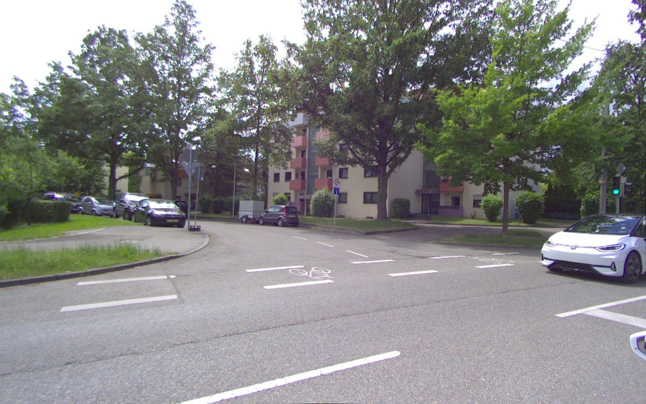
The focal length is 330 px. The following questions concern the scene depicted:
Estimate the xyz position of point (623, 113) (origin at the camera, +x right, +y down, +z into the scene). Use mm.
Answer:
(17920, -5250, 19878)

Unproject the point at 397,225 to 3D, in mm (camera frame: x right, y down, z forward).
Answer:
(4687, 1326, 21442)

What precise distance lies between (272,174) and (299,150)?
6112 millimetres

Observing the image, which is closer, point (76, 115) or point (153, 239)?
point (153, 239)

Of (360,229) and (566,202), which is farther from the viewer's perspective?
(566,202)

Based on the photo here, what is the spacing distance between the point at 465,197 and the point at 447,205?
1.95 metres

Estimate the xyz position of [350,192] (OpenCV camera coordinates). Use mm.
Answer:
(2763, -1287, 36888)

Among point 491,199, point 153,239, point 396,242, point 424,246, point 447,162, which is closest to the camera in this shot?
point 153,239

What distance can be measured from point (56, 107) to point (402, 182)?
38.3 metres

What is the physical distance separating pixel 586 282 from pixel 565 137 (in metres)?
7.90

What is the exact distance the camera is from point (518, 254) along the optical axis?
11438 mm

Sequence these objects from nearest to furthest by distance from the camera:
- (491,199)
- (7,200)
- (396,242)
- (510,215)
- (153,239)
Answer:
(153,239) < (396,242) < (7,200) < (491,199) < (510,215)

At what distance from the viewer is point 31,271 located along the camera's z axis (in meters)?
6.52

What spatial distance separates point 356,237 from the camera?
15290mm

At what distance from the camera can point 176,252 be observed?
9.39m

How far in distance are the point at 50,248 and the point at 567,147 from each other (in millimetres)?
18492

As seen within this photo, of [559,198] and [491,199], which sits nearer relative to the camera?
[491,199]

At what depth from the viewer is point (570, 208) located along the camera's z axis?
37.8 meters

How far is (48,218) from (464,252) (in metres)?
22.4

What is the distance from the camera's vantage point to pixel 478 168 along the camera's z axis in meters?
14.1

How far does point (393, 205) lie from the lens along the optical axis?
3304 cm

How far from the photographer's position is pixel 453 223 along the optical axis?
90.2 feet

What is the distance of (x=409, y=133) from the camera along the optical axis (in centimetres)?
2062
